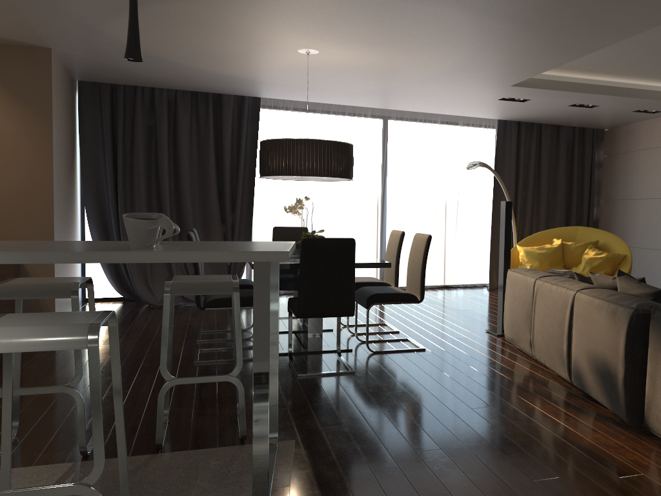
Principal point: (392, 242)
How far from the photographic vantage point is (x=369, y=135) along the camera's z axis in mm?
7932

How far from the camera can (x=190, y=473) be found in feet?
8.11

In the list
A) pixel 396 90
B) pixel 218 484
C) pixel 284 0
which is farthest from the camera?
pixel 396 90

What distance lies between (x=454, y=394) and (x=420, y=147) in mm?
5177

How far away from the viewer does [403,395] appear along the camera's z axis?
3.57 metres

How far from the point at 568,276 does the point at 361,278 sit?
2009mm

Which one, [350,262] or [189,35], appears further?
[189,35]

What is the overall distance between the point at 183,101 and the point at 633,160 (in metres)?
6.20

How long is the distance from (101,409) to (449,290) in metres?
6.91

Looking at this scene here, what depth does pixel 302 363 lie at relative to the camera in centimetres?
425

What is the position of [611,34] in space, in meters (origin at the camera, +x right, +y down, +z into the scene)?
(1.63, -1.55, 4.23)

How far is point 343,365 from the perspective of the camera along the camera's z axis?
166 inches

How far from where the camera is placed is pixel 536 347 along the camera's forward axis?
4.34m

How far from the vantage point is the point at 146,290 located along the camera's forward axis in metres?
6.59

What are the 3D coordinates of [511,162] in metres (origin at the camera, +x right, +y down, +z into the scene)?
(1.77, -1.19, 8.45)

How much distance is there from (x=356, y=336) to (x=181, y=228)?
314 cm

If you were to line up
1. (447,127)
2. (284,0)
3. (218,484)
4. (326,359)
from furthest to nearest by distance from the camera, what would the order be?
(447,127) → (326,359) → (284,0) → (218,484)

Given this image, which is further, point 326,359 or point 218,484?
point 326,359

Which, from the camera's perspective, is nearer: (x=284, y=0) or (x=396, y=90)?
(x=284, y=0)

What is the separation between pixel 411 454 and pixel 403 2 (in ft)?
8.97

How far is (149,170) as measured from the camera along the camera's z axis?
22.1 feet

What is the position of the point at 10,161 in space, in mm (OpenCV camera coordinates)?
(-3284, -691, 4870)

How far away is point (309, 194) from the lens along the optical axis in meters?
7.72
